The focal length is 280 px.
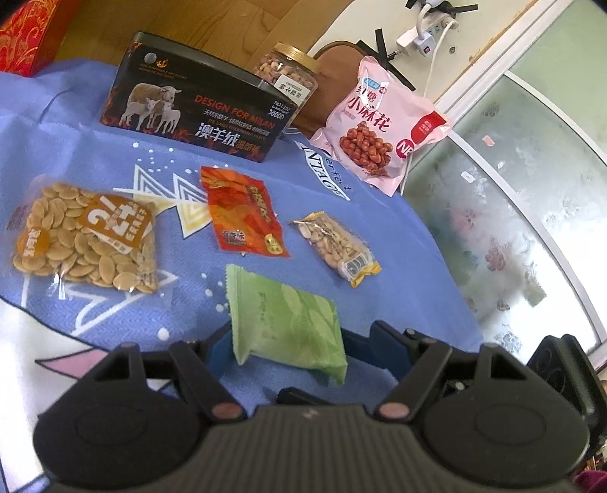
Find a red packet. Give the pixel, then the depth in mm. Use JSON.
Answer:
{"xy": [243, 214], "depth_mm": 219}

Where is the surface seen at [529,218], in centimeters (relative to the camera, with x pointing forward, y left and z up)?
(51.5, -51.6, 9.9)

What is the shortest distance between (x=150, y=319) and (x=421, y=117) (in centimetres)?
58.8

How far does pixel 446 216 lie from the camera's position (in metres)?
0.674

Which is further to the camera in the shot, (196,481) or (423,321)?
(423,321)

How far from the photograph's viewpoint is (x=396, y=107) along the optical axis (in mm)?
487

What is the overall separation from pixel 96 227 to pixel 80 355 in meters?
0.069

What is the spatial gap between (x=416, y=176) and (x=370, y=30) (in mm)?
428

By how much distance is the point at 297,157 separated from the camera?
1.423 ft

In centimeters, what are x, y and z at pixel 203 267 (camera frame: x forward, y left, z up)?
(17.0, 6.7, -0.5)

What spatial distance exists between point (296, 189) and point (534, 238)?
1.880ft

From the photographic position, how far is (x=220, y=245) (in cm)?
19.0

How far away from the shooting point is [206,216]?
20.4cm

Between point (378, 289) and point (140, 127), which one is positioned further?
point (378, 289)

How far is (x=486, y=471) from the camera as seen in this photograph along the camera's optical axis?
3.5 centimetres

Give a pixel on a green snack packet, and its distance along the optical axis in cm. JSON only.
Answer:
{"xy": [285, 322], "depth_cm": 15.3}

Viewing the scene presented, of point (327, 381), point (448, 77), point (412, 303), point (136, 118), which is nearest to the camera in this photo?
point (327, 381)

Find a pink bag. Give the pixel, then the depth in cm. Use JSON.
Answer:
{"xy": [383, 125], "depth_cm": 50.2}

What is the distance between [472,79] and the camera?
1.881 ft

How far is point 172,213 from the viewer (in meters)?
0.183
